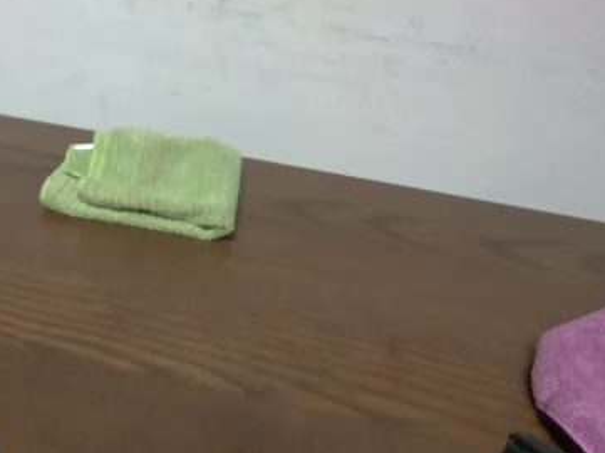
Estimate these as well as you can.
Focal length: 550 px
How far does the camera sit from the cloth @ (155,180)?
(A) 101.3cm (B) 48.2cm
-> (B)
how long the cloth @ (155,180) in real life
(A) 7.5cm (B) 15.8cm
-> (B)
